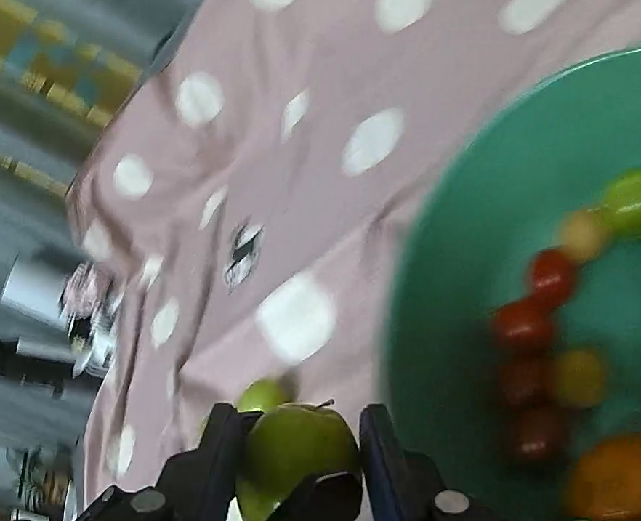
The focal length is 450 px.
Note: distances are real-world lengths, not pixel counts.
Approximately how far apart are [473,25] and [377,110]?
12.9cm

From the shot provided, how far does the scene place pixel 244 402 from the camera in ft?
1.06

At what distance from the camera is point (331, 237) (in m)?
0.39

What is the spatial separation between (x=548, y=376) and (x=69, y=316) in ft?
3.18

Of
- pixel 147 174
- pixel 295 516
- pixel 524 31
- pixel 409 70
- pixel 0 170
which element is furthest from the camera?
pixel 0 170

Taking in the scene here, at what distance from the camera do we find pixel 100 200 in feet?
2.35

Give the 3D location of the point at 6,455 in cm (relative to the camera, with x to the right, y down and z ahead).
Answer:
(-179.6, 107.2, 189.1)

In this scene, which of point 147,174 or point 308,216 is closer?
point 308,216

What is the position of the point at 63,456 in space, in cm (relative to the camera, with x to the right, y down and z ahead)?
(-148.7, 110.5, 207.9)

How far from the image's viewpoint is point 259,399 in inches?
12.51

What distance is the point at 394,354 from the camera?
18.0cm

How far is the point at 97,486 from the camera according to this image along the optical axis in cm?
52.4

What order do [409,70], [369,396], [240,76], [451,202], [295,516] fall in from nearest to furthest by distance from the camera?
[295,516], [451,202], [369,396], [409,70], [240,76]

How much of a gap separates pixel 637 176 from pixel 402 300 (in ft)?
0.42

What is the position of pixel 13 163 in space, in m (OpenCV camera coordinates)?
(-0.829, -0.287, 0.988)

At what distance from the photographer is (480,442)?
7.05 inches

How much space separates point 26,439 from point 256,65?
2.48 m

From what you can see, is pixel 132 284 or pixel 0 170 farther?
pixel 0 170

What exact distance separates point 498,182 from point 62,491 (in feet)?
8.48

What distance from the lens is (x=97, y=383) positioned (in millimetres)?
1444

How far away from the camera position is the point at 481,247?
0.697 feet

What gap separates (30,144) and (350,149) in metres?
0.95
